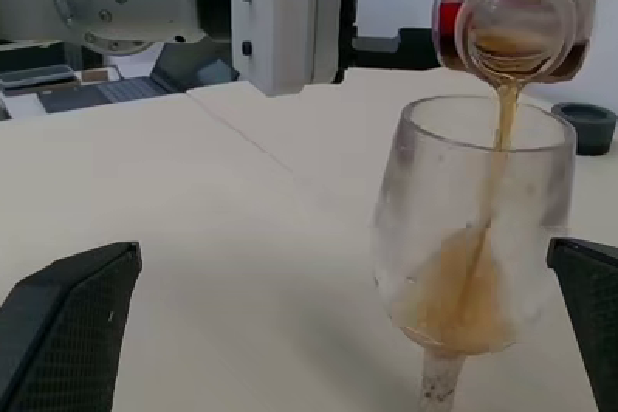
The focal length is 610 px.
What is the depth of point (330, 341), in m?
0.369
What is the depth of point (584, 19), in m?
0.191
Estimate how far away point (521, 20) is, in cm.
19.2
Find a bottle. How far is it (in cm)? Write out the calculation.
Location: (501, 36)
Opposite edges: (434, 17), (593, 17)
Size in pixels = 593 - 434 = 159 px
Physical size ≈ 5.0 cm
Depth = focal length * physical size / size in pixels = 610 * 5.0 / 159 = 19.2 cm
